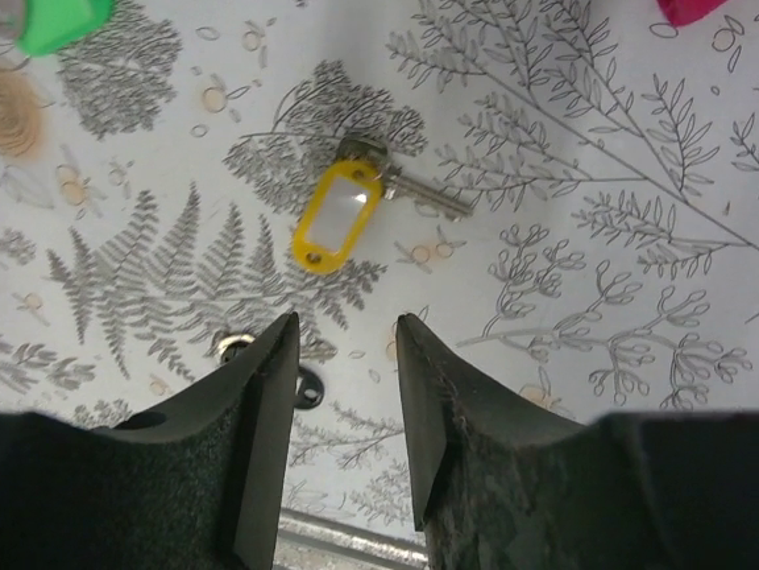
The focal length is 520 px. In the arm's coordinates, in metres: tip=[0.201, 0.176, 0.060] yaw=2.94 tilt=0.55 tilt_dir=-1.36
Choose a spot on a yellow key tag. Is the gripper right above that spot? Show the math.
Yellow key tag: at (348, 194)
Where the gripper would land: (383, 257)
Offset right in the picture ≈ -0.012 m
Offset up in the picture ≈ 0.025 m
Picture right, in the arm's axes = (cos(yaw), sin(yaw)) = (cos(2.94), sin(2.94)) = (-0.980, 0.200)
Picture up, in the arm's axes = (-sin(yaw), cos(yaw)) = (-0.200, -0.980)
Move = offset right * picture right + offset up * picture up = -0.012 * (-0.980, 0.200) + 0.025 * (-0.200, -0.980) = (0.007, -0.027) m
Goal = tip + move = (0.201, 0.176) + (0.007, -0.027) = (0.208, 0.149) m
Length of the move = sqrt(0.007^2 + (-0.027)^2) = 0.028 m
Lined up (within 0.02 m)? 0.028 >= 0.02, so no
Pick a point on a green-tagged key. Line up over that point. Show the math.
Green-tagged key: at (73, 1)
Where the gripper would land: (383, 257)
Offset right in the picture ≈ -0.114 m
Offset up in the picture ≈ 0.092 m
Picture right, in the arm's axes = (cos(yaw), sin(yaw)) = (cos(2.94), sin(2.94)) = (-0.980, 0.200)
Picture up, in the arm's axes = (-sin(yaw), cos(yaw)) = (-0.200, -0.980)
Move = offset right * picture right + offset up * picture up = -0.114 * (-0.980, 0.200) + 0.092 * (-0.200, -0.980) = (0.093, -0.113) m
Goal = tip + move = (0.201, 0.176) + (0.093, -0.113) = (0.294, 0.063) m
Length of the move = sqrt(0.093^2 + (-0.113)^2) = 0.146 m
Lined up before moving (within 0.02 m)? 0.146 >= 0.02, so no
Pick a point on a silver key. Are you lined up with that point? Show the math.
Silver key: at (353, 147)
Where the gripper would land: (383, 257)
Offset right in the picture ≈ -0.012 m
Offset up in the picture ≈ 0.042 m
Picture right, in the arm's axes = (cos(yaw), sin(yaw)) = (cos(2.94), sin(2.94)) = (-0.980, 0.200)
Picture up, in the arm's axes = (-sin(yaw), cos(yaw)) = (-0.200, -0.980)
Move = offset right * picture right + offset up * picture up = -0.012 * (-0.980, 0.200) + 0.042 * (-0.200, -0.980) = (0.003, -0.044) m
Goal = tip + move = (0.201, 0.176) + (0.003, -0.044) = (0.204, 0.132) m
Length of the move = sqrt(0.003^2 + (-0.044)^2) = 0.044 m
Lined up (within 0.02 m)? 0.044 >= 0.02, so no
